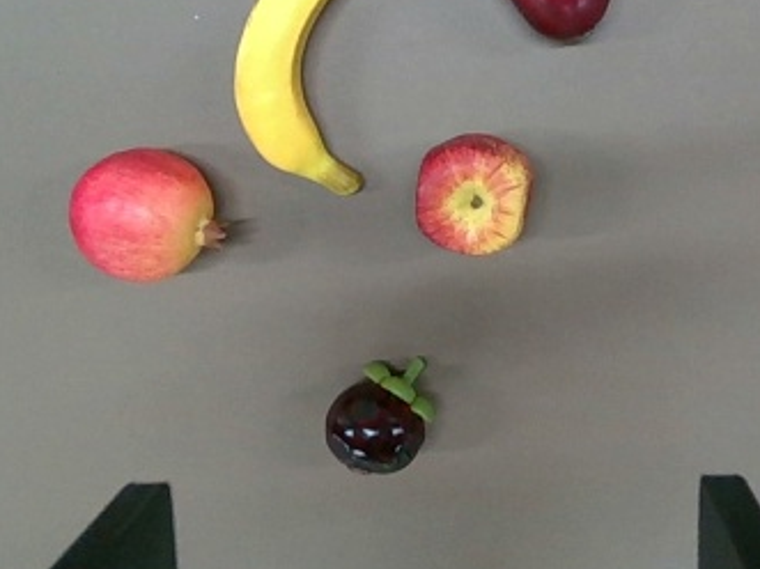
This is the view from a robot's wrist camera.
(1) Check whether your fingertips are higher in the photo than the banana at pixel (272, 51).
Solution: No.
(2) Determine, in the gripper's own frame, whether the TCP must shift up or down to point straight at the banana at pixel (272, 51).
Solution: In the gripper's own frame, pointing straight at the banana at pixel (272, 51) requires the gripper to move up.
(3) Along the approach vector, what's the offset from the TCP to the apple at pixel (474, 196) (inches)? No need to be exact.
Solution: 13 in more.
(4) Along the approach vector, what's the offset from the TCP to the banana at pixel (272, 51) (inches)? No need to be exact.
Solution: 14 in more.
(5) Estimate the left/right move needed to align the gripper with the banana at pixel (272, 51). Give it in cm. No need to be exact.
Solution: For the banana at pixel (272, 51): 12 cm to the left.
